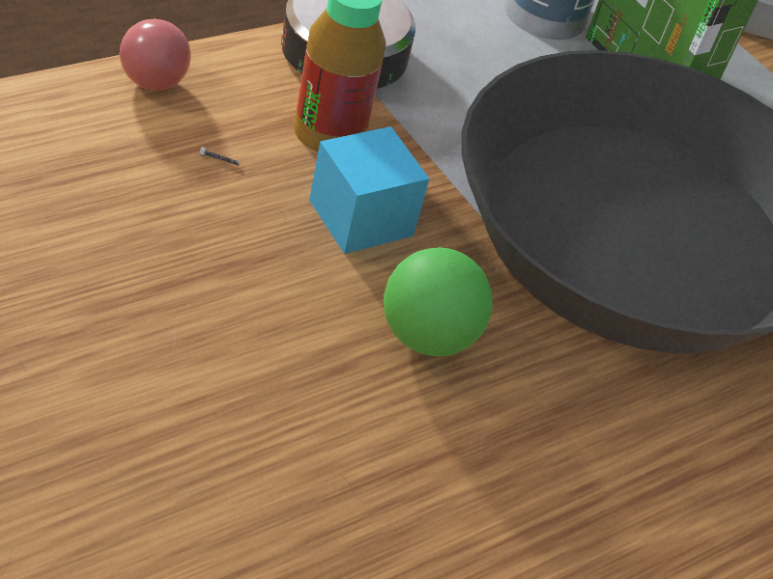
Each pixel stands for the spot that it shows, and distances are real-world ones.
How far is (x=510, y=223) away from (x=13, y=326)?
11.41 inches

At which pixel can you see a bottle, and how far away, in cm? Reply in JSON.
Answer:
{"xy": [340, 71], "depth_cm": 69.7}

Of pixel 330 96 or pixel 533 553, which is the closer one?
pixel 533 553

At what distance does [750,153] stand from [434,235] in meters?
0.23

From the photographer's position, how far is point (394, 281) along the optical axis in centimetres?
62.4

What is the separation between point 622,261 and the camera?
719 mm

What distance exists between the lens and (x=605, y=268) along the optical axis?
28.05 inches

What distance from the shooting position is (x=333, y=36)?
0.69 metres

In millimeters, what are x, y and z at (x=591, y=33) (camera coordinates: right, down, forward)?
(146, -183, 869)

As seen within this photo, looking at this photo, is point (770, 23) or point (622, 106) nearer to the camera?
point (622, 106)

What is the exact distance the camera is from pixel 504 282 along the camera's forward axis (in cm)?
69.6

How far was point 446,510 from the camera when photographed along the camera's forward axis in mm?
585

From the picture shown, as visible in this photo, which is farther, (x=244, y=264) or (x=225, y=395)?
(x=244, y=264)

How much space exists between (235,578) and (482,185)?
290 millimetres

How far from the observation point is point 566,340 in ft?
2.21

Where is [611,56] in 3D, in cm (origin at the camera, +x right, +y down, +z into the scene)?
(14.5, -15.1, 79.0)

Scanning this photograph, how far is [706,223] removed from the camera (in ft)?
2.48

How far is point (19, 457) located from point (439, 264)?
222mm

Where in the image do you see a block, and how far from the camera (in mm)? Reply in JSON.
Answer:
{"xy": [367, 189], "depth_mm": 660}
